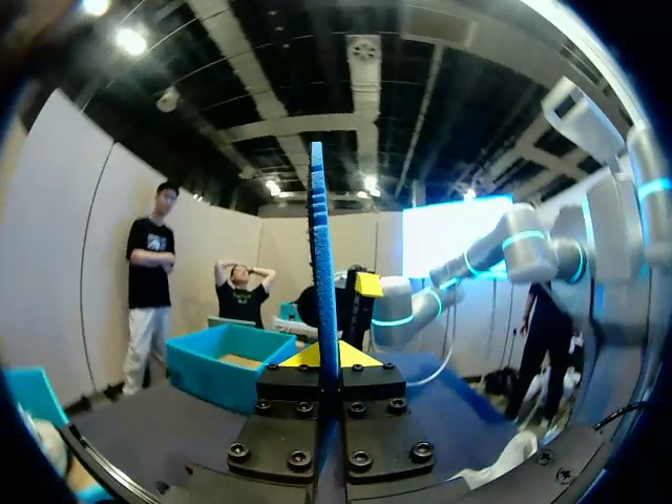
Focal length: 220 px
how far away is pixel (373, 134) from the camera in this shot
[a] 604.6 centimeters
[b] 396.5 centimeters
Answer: b
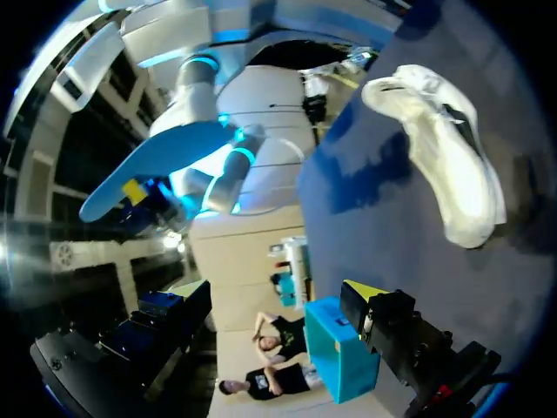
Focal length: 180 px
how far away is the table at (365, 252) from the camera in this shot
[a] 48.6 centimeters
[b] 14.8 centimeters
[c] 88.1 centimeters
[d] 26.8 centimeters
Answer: a
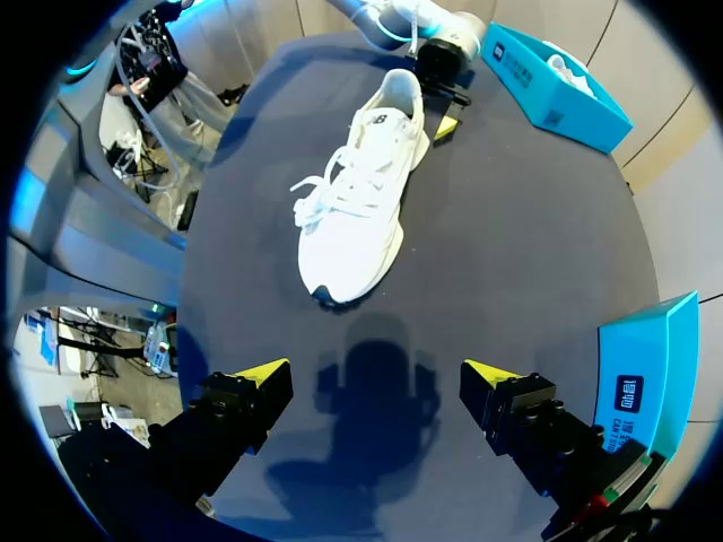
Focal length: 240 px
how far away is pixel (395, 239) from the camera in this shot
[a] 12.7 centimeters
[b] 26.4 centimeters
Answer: b
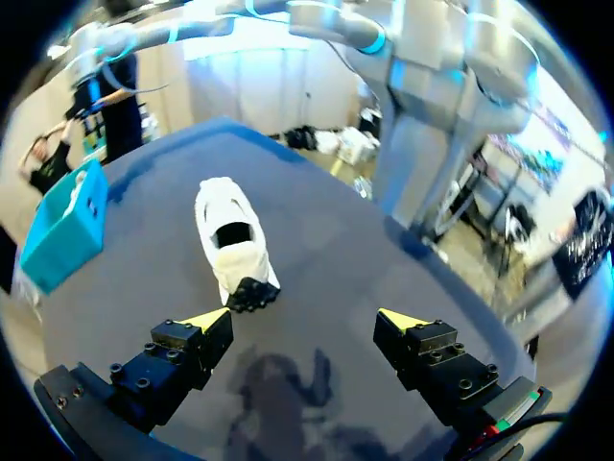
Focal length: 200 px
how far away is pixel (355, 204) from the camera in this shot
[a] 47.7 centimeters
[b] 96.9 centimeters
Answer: a
